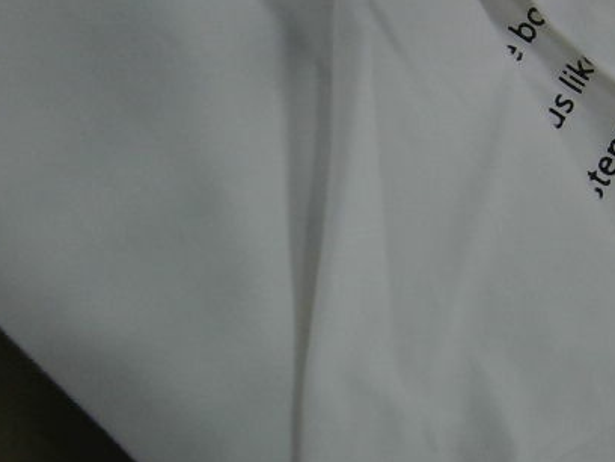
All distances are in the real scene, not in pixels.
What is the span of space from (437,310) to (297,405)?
44mm

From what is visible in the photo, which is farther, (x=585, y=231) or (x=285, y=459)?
(x=585, y=231)

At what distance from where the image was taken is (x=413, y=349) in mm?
167

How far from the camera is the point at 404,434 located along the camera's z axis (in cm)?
15.7

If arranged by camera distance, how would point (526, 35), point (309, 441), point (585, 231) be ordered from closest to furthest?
1. point (309, 441)
2. point (585, 231)
3. point (526, 35)

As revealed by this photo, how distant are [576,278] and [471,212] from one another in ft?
0.116

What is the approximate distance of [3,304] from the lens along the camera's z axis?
0.162 meters

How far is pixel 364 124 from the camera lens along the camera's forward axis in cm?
18.5

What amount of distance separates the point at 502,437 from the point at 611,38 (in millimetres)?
133

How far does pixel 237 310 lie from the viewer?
16.1cm

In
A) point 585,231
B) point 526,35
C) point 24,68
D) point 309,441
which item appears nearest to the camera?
point 309,441

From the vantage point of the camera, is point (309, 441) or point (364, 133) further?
point (364, 133)

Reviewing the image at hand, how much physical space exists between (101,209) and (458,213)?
3.56 inches

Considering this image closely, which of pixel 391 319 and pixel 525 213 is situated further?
pixel 525 213

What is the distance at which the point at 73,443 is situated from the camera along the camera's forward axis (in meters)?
0.176

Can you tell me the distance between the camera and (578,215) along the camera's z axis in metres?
0.196

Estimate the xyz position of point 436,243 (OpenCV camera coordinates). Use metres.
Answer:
(0.034, 0.003, 0.180)

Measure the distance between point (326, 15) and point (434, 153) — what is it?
5.0 cm

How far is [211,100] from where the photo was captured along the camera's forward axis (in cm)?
18.0

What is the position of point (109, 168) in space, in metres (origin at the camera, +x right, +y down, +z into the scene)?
(-0.047, -0.015, 0.170)

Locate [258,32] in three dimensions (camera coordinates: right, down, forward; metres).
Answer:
(-0.013, -0.054, 0.193)

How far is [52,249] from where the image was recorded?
16.2 centimetres
